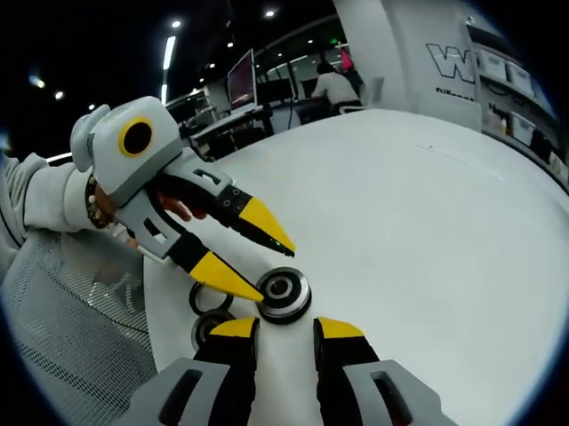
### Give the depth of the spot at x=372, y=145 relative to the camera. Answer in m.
0.360

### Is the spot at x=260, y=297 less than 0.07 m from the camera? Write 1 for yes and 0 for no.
0

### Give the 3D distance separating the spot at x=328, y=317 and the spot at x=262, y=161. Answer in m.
0.372

